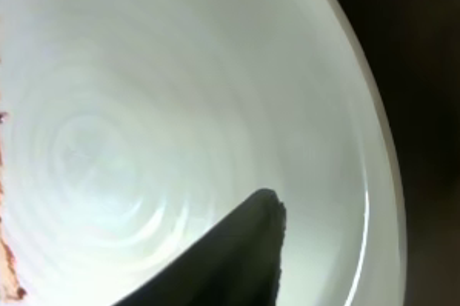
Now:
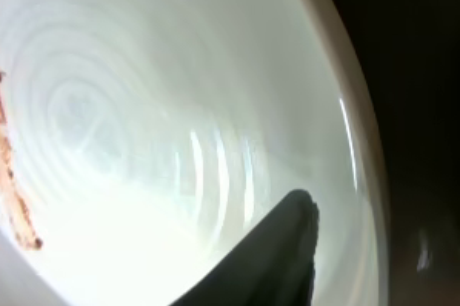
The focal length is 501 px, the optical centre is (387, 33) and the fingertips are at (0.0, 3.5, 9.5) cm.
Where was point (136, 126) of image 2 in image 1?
[148, 154]
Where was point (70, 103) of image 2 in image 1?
[77, 137]
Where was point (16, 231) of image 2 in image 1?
out of view
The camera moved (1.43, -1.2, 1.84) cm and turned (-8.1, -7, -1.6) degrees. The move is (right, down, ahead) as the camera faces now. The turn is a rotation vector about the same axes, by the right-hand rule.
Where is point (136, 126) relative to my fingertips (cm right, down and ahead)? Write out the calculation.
In image 1: (148, 154)
Lens distortion: small
Corrected for the turn = (148, 154) rotated by (8.1, 7, 1.6) degrees = (222, 72)
Parallax in x = 222 − 136 = 86 px
Pixels from centre = 222 − 387 = -165 px
Depth = (focal length × move right − pixels from centre × move ahead) / parallax = (501 × 1.43 − (-165) × 1.84) / 86 = (716.43 − (-303.6)) / 86 = 1020.03 / 86 = 11.9 cm
Right of the camera = (x − centre x) × depth / focal length = (136 − 387) × 11.9 / 501 = -6.0 cm
Down from the camera = (y − centre y) × depth / focal length = (126 − 33) × 11.9 / 501 = 2.2 cm
Offset = (right, down, depth) − fingertips = (-6.0, 2.2, 11.9) − (0.0, 3.5, 9.5) = (-6.0, -1.3, 2.4) cm
Would the fingertips close on that exact spot? no
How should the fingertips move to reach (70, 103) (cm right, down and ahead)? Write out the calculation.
In image 1: (77, 137)
Lens distortion: small
Corrected for the turn = (77, 137) rotated by (8.1, 7, 1.6) degrees = (159, 53)
Parallax in x = 159 − 70 = 89 px
Pixels from centre = 159 − 387 = -228 px
Depth = (focal length × move right − pixels from centre × move ahead) / parallax = (501 × 1.43 − (-228) × 1.84) / 89 = (716.43 − (-419.52)) / 89 = 1135.95 / 89 = 12.8 cm
Right of the camera = (x − centre x) × depth / focal length = (70 − 387) × 12.8 / 501 = -8.1 cm
Down from the camera = (y − centre y) × depth / focal length = (103 − 33) × 12.8 / 501 = 1.8 cm
Offset = (right, down, depth) − fingertips = (-8.1, 1.8, 12.8) − (0.0, 3.5, 9.5) = (-8.1, -1.7, 3.3) cm
Would the fingertips close on that exact spot? no
